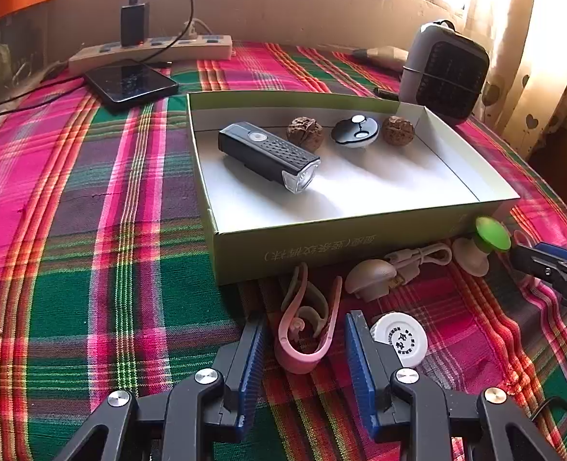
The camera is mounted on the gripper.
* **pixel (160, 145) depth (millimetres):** 210
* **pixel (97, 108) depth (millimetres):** 242
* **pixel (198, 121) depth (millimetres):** 217
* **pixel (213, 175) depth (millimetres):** 190
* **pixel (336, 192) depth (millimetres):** 199
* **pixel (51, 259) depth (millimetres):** 129
